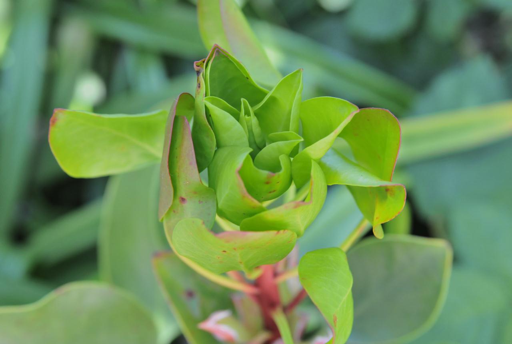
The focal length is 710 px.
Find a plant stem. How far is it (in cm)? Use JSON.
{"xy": [214, 276], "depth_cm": 29.3}
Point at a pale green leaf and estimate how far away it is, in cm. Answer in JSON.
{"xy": [231, 246], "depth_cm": 22.7}
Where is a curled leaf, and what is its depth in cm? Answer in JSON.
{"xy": [182, 172], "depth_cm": 22.9}
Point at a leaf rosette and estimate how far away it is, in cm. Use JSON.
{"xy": [265, 166], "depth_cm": 24.0}
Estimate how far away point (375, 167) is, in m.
0.252
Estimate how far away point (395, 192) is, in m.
0.230
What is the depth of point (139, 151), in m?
0.279
